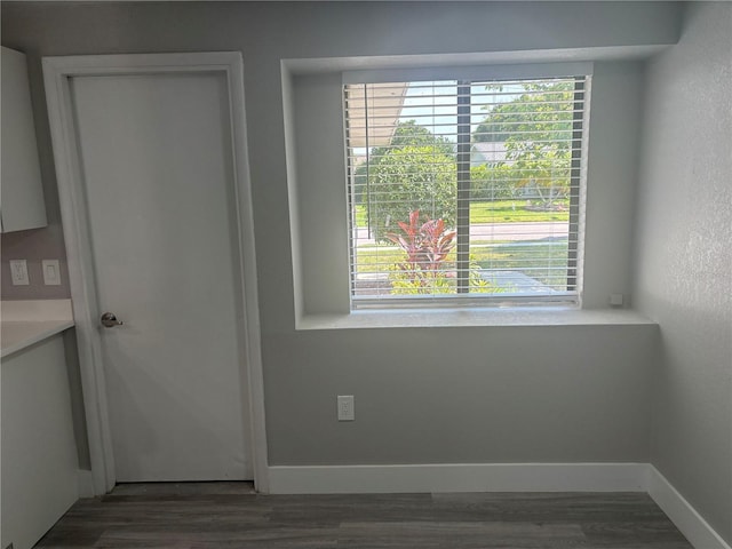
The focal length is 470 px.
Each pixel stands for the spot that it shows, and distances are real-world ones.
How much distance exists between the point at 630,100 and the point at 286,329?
200 centimetres

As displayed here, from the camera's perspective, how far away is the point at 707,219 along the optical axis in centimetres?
181

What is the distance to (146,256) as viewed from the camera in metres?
2.26

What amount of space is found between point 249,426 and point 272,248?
3.07 feet

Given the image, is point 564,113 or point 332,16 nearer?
point 332,16

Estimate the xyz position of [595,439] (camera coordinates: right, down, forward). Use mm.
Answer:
(1111, 801, 2283)

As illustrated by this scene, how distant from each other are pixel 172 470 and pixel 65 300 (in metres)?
1.01

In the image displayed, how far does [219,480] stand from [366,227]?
153 cm

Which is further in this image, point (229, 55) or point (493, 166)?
point (493, 166)

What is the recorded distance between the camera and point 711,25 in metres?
1.77

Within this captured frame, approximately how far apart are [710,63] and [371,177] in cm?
146

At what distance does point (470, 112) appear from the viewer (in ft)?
7.73

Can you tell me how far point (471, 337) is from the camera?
2.23 metres

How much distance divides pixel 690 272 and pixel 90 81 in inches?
107

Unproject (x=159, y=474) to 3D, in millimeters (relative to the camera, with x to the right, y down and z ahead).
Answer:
(-1073, 1037, 2449)

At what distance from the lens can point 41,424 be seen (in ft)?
6.86

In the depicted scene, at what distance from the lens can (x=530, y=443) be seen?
7.55 ft

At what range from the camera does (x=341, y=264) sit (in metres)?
2.45

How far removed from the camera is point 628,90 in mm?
2281

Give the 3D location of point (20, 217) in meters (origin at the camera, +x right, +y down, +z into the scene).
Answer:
(-1.48, -0.24, 2.01)
